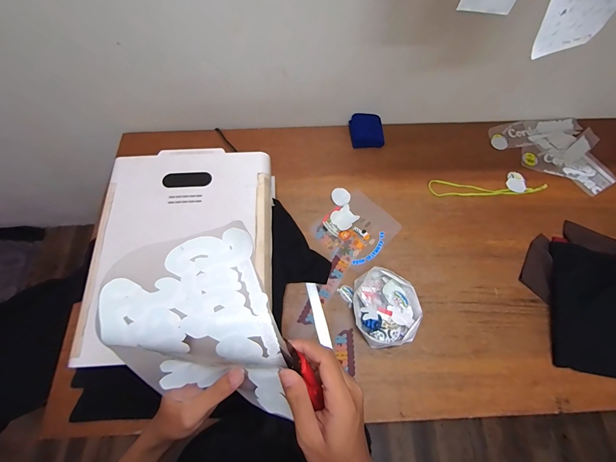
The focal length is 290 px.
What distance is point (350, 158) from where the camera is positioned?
99.2 cm

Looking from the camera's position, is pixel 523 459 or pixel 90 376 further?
pixel 523 459

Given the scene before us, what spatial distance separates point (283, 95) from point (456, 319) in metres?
0.872

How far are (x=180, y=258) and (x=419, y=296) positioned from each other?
0.688 metres

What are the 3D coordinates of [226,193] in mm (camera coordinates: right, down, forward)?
(-202, -94, 724)

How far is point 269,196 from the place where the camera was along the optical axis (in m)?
0.741

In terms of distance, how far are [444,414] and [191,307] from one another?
0.718 metres

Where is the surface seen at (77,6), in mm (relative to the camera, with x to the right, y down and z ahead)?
(-726, -704, 915)

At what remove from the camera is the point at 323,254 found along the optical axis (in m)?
0.839

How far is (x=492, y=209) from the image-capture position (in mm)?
910

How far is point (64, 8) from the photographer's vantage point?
3.027 feet

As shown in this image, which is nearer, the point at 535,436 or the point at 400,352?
the point at 400,352

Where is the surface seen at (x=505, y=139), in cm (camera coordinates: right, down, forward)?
(68.7, -31.9, 101.2)

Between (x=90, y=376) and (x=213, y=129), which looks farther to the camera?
(x=213, y=129)

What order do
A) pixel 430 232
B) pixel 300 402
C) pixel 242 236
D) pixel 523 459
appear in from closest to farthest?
pixel 300 402 → pixel 242 236 → pixel 430 232 → pixel 523 459

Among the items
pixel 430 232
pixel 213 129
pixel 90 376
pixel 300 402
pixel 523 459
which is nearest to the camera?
pixel 300 402

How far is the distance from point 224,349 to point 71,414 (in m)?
0.688

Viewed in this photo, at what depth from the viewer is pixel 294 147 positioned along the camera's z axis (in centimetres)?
103.4

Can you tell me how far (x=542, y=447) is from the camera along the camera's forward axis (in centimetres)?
127.2

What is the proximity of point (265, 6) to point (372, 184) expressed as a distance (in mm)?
570

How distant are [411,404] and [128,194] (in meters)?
0.859

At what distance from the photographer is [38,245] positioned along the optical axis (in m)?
1.648

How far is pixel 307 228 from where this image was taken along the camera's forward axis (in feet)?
2.852
